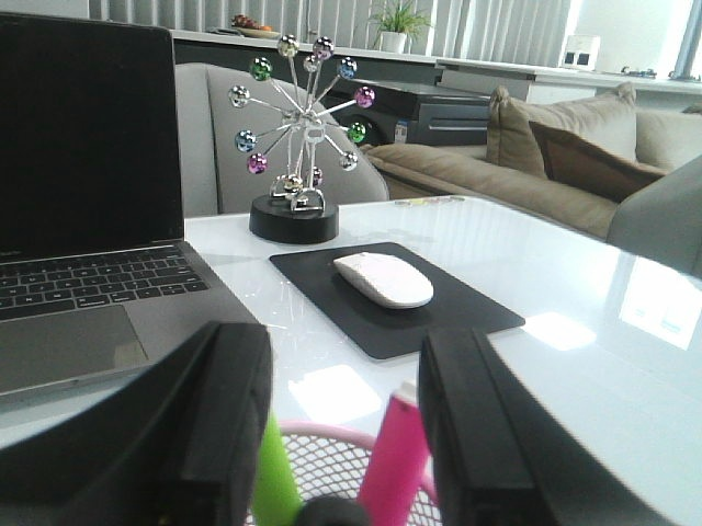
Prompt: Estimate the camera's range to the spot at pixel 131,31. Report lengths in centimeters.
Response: Around 48.8 centimeters.

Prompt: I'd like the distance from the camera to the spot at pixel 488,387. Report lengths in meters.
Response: Around 0.091 meters.

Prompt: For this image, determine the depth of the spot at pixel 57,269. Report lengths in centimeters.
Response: Around 45.6 centimeters.

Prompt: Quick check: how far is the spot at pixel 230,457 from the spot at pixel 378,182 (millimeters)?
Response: Around 779 millimeters.

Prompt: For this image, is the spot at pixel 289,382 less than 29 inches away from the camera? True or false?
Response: True.

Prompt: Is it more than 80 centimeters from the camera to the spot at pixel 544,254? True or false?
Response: False.

